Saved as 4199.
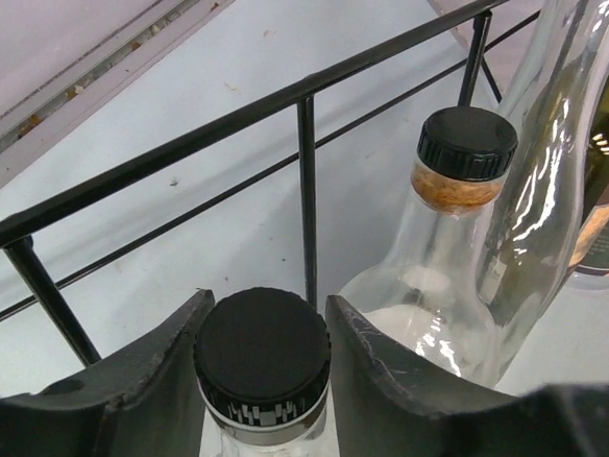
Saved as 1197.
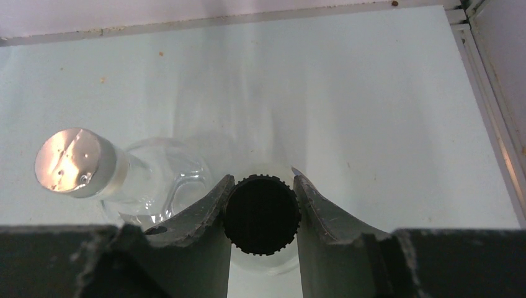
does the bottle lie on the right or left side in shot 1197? Left.
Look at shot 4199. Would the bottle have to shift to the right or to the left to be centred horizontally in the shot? Left.
